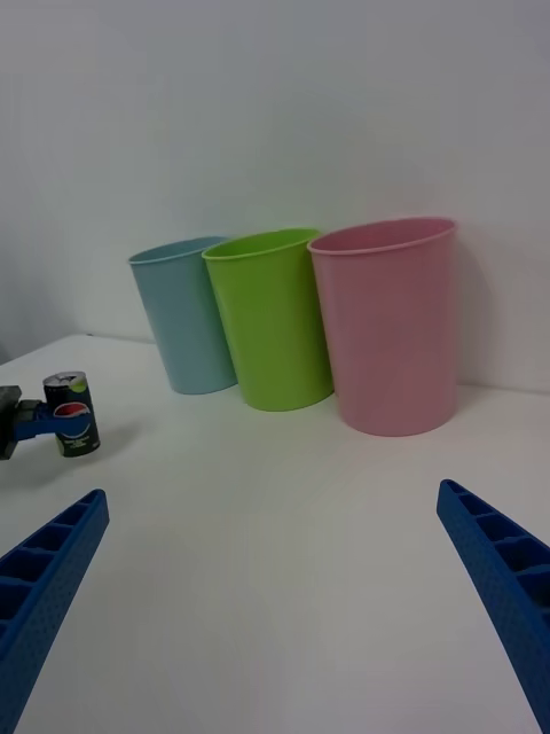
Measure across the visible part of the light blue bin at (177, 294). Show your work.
Physical size ≈ 25.1 cm
Endpoints: (175, 242), (204, 392)
Size in pixels = √((204 − 175)² + (392 − 242)²) = 153 px
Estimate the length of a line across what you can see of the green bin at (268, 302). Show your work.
Physical size ≈ 24.8 cm
Endpoints: (259, 234), (293, 408)
Size in pixels = √((293 − 259)² + (408 − 234)²) = 177 px
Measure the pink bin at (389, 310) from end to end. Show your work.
Physical size ≈ 25.0 cm
Endpoints: (382, 221), (382, 435)
Size in pixels = 435 − 221 = 214 px
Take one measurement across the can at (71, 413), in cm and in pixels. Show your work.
Physical size ≈ 11.3 cm
Endpoints: (62, 372), (81, 456)
Size in pixels = √((81 − 62)² + (456 − 372)²) = 86 px
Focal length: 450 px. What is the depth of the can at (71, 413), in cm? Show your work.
Depth = focal length × physical size ÷ size in pixels = 450 × 11.3 ÷ 86 = 59.1 cm
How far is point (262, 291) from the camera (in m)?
0.524
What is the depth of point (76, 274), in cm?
101.0
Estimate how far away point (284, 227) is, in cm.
62.6
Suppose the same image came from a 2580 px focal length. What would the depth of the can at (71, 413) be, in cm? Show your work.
Depth = focal length × physical size ÷ size in pixels = 2580 × 11.3 ÷ 86 = 339.0 cm
